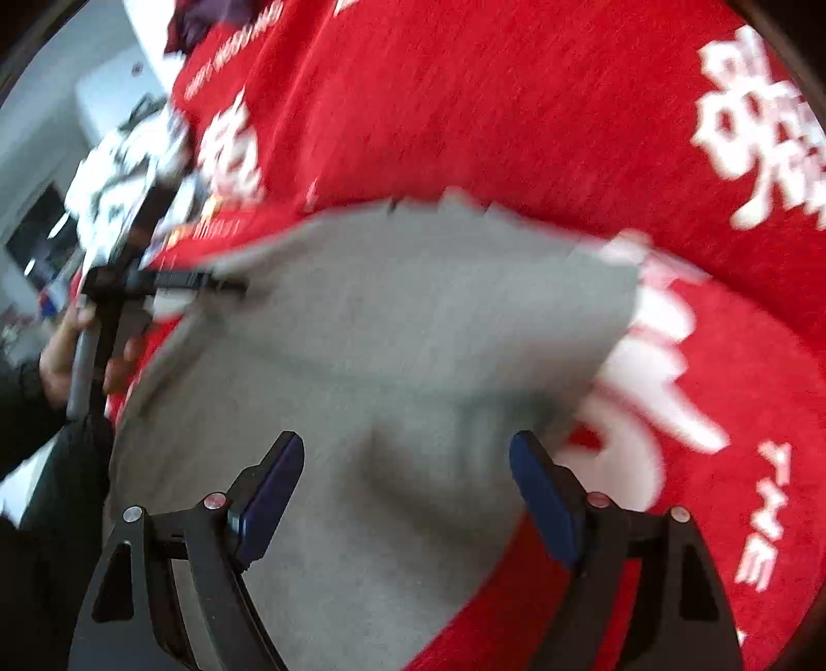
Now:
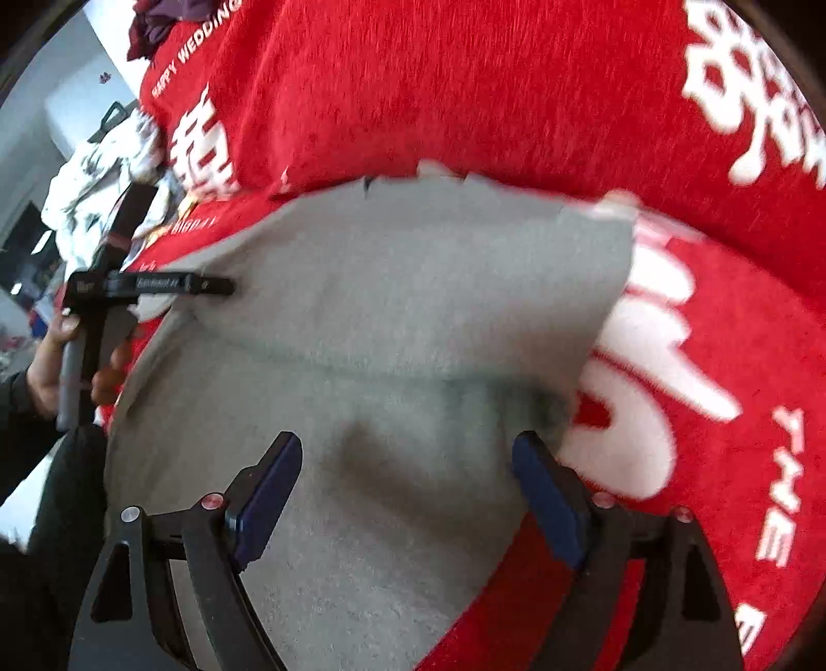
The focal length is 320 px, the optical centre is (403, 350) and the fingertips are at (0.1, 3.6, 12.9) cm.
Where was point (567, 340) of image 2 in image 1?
[571, 370]
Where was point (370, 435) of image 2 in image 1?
[390, 446]
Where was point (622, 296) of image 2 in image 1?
[625, 332]
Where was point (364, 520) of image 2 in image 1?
[372, 525]
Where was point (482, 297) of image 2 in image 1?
[497, 325]
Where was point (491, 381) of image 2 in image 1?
[499, 404]
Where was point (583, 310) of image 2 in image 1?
[588, 343]
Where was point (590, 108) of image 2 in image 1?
[607, 153]
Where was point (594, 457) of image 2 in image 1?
[587, 475]
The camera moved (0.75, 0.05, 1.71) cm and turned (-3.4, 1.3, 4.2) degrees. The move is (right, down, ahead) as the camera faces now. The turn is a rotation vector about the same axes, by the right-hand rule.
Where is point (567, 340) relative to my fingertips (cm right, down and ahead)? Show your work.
In image 1: (571, 370)
Lens distortion: too large to triangulate
Depth ≈ 14.5 cm
Right of the camera ≈ 8.2 cm
Down from the camera ≈ -0.5 cm
From the fingertips = (right, down, depth) - fingertips = (8.2, -0.5, 14.5) - (0.1, 3.6, 12.9) = (8.1, -4.1, 1.6) cm
Would the fingertips close on that exact spot? no
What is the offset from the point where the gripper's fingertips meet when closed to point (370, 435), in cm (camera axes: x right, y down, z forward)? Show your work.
In image 1: (390, 446)
Lens distortion: small
Without the rotation = (390, 446) rotated by (3.4, -1.3, -4.2) degrees = (389, 427)
Parallax in x = 389 - 370 = 19 px
Pixels from centre = 389 - 403 = -14 px
Depth = (focal length * move right - pixels from centre * move ahead) / parallax = (320 * 0.75 - (-14) * 1.71) / 19 = (240 - (-23.94)) / 19 = 263.94 / 19 = 13.9 cm
Right of the camera = (x - centre x) * depth / focal length = (370 - 403) * 13.9 / 320 = -1.4 cm
Down from the camera = (y - centre y) * depth / focal length = (435 - 350) * 13.9 / 320 = 3.7 cm
From the fingertips = (right, down, depth) - fingertips = (-1.4, 3.7, 13.9) - (0.1, 3.6, 12.9) = (-1.5, 0.1, 1.0) cm
Would the fingertips close on that exact spot? maybe
